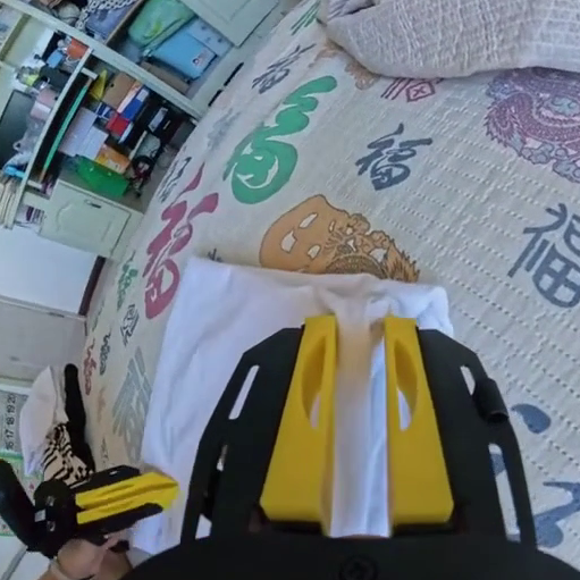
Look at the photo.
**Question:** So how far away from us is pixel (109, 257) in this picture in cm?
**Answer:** approx. 222.0 centimetres

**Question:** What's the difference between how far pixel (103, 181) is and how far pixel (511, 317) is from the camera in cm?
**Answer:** approx. 191.1 centimetres

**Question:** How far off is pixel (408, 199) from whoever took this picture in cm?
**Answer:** approx. 22.3 centimetres

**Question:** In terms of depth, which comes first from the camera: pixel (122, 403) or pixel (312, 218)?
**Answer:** pixel (312, 218)

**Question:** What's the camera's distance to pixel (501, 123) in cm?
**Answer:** approx. 18.7 centimetres

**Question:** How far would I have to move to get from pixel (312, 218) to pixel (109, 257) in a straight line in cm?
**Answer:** approx. 237.4 centimetres

